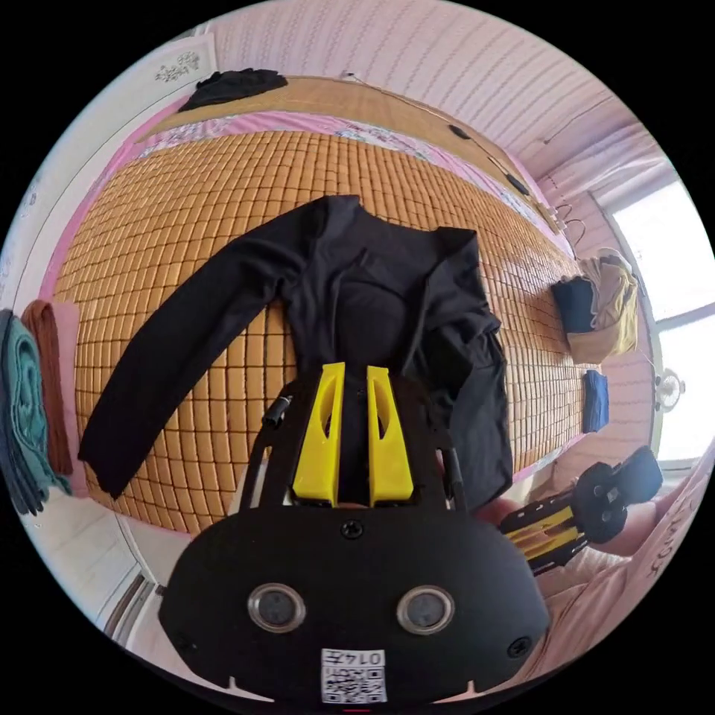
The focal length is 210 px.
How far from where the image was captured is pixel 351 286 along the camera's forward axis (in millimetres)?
287

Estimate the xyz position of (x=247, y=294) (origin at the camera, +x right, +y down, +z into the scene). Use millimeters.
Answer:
(-142, -89, 236)

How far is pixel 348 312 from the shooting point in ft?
0.899

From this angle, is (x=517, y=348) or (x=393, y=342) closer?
(x=393, y=342)

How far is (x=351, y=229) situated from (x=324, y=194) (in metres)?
0.105

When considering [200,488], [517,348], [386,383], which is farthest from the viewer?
[517,348]

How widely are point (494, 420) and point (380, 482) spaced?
386 millimetres

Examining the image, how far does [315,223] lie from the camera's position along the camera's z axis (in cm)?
27.6

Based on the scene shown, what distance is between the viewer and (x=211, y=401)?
0.742 ft

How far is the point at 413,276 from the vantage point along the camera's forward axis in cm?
33.0

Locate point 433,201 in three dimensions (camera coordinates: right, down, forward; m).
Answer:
(0.177, -0.395, 0.398)

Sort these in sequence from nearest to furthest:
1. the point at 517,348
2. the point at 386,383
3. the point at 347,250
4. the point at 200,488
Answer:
the point at 386,383
the point at 200,488
the point at 347,250
the point at 517,348

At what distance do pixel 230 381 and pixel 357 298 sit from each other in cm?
20.1

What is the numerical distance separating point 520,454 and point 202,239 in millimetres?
757

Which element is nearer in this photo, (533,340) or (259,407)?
(259,407)

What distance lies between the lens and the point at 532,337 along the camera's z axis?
0.433m

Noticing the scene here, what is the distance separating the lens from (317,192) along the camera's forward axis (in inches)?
12.16

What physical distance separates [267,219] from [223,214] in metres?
0.083

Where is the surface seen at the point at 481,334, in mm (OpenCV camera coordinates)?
(219, -56, 340)

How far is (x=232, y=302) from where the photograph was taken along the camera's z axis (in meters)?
0.232

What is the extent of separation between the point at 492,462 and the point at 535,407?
21.2cm

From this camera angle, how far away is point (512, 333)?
1.355 ft

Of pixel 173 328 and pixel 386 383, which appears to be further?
pixel 173 328
